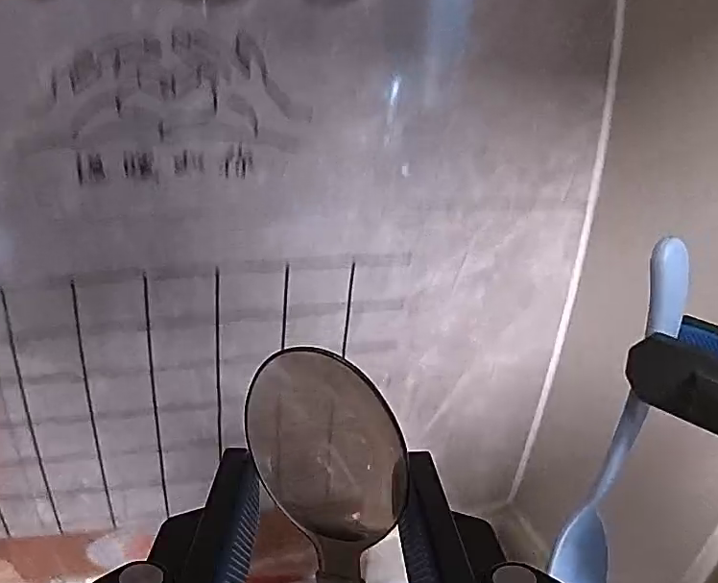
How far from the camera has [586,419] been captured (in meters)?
0.43

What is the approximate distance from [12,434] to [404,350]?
263mm

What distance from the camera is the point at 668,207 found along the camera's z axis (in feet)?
1.12

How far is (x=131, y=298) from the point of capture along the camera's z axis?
1.017 ft

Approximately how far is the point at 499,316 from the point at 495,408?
0.09 m

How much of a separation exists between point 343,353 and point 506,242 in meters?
0.13

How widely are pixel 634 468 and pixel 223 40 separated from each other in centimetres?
38.2

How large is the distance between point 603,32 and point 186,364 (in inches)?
13.75

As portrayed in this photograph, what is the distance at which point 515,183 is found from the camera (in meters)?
0.38

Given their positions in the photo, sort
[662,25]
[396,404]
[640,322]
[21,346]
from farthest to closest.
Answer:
1. [396,404]
2. [640,322]
3. [662,25]
4. [21,346]

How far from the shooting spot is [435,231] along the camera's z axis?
1.207 feet

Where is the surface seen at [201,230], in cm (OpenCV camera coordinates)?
(-8.5, -3.3, 31.0)

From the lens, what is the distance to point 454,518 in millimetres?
96

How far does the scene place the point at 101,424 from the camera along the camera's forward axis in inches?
13.19

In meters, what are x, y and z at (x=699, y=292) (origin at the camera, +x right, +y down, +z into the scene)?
(0.212, -0.001, 0.324)

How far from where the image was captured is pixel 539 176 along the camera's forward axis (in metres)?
0.38

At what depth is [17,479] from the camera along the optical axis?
1.071 ft

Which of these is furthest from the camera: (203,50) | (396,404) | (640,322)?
(396,404)

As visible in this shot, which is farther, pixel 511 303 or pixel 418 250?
pixel 511 303

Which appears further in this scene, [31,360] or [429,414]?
[429,414]

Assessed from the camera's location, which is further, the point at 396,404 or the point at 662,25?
the point at 396,404

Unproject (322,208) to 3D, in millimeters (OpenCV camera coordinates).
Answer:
(-21, -47, 332)

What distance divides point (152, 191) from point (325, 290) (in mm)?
120
